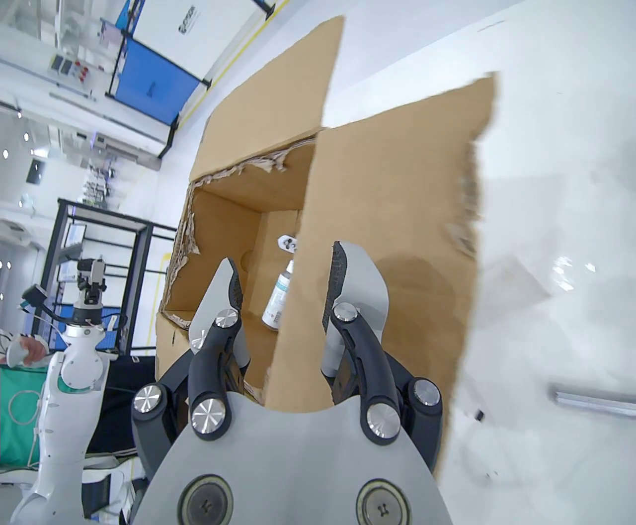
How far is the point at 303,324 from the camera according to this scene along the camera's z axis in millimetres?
174

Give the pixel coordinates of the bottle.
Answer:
(277, 298)

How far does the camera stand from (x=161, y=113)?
11.537 ft

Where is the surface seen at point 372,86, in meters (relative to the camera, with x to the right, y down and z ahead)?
(0.107, -0.279, 0.372)

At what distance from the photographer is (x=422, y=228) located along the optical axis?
4.89 inches

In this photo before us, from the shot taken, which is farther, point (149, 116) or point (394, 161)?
point (149, 116)

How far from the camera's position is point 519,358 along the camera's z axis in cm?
20.0

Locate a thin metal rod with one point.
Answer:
(592, 400)

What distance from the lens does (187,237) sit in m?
0.406

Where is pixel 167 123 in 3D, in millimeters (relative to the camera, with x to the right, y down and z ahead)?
(-2203, -2155, 3712)

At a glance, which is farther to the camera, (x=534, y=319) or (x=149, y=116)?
(x=149, y=116)

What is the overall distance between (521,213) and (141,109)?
4.730 metres

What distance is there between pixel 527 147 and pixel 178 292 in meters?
0.507

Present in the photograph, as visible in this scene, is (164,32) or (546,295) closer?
(546,295)

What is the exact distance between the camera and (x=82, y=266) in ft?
1.659

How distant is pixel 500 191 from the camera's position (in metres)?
0.231

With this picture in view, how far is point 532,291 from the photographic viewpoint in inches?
7.94

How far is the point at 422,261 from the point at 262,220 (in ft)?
1.373

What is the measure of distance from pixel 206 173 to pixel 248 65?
9.287 ft
